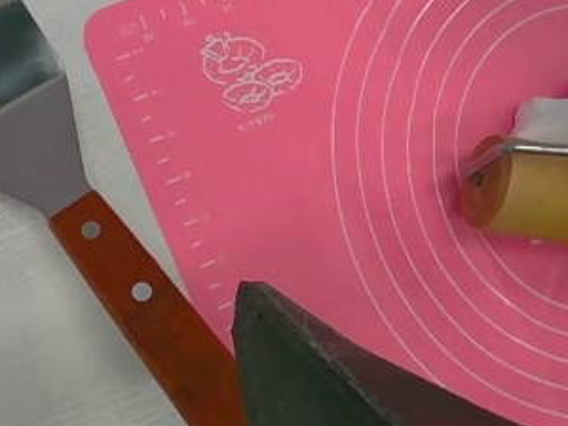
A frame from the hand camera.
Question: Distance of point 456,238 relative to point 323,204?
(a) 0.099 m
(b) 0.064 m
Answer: b

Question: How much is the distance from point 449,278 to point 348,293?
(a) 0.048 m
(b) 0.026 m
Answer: a

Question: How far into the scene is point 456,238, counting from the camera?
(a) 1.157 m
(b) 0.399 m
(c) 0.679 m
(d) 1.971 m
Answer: b

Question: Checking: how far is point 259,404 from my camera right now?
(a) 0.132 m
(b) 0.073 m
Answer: a

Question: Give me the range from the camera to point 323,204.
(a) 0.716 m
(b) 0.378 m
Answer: b

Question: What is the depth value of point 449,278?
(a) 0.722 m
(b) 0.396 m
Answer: b

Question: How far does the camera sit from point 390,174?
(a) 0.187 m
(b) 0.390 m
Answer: b

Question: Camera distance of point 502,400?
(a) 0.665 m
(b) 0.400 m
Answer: b

